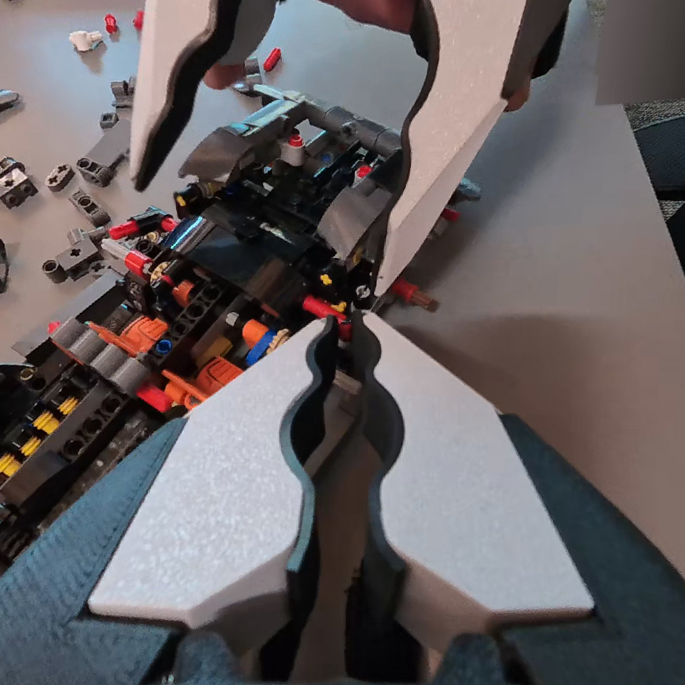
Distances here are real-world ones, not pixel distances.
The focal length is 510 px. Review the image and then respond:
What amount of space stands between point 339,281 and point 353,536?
0.085 meters

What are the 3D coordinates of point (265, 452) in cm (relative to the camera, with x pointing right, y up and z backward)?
(-1.3, -1.9, -8.6)

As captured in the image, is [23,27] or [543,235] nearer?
[543,235]

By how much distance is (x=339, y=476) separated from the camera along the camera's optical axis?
0.178 m

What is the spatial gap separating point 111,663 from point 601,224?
23.6cm

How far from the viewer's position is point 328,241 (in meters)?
0.171

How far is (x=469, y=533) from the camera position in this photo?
2.80 inches

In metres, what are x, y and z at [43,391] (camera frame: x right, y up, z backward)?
(-0.094, -0.016, -0.161)

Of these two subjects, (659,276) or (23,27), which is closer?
(659,276)

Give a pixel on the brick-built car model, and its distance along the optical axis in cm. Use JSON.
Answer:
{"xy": [195, 322], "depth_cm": 16.0}

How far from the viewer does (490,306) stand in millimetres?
209

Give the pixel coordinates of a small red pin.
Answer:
(347, 329)

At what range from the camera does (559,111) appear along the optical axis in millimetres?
261

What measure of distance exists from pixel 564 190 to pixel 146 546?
0.757ft

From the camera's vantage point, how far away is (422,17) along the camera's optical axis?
14.0 centimetres

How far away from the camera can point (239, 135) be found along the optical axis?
192 mm

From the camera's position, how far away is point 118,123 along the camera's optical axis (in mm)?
267
